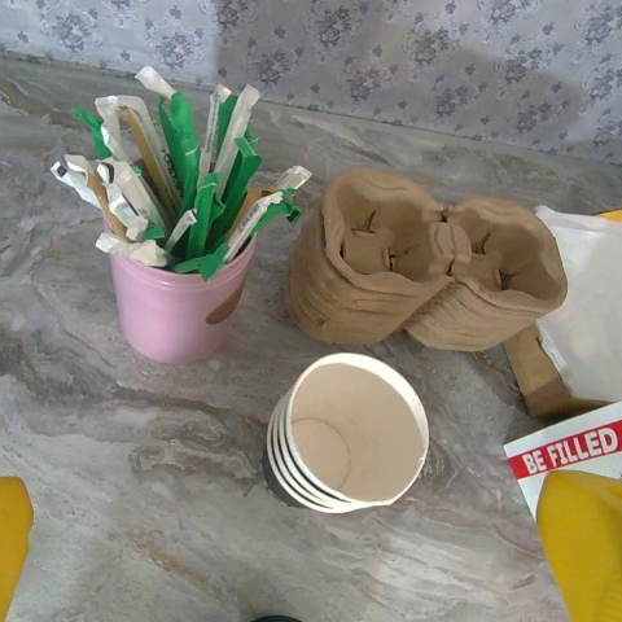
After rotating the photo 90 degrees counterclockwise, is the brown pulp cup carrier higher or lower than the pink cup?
higher
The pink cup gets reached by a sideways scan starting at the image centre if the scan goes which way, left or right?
left
